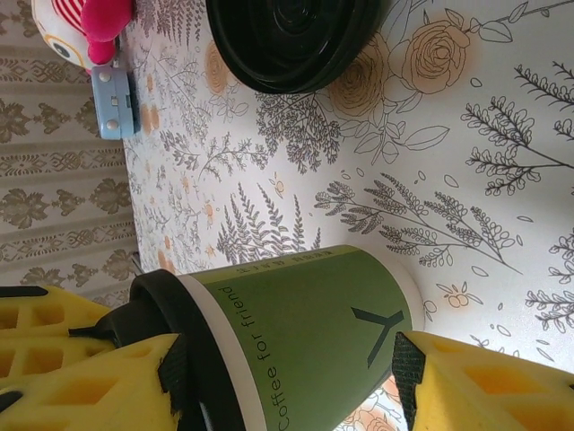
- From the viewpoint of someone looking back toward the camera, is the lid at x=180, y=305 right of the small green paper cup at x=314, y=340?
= yes
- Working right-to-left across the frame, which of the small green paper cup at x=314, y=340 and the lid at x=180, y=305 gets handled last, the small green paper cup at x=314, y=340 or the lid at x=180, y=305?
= the lid
